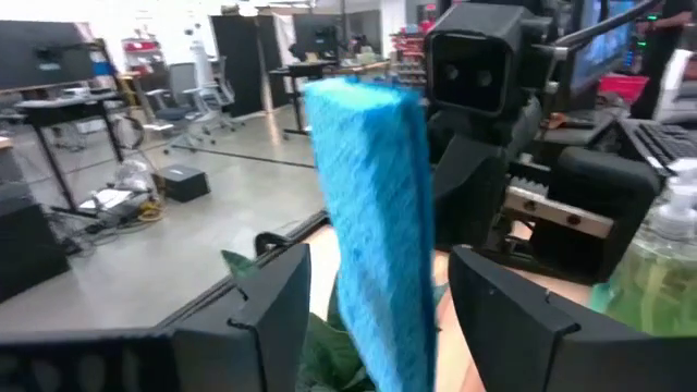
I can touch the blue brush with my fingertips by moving 0.7 cm left, 4.5 cm up and 2.0 cm back.
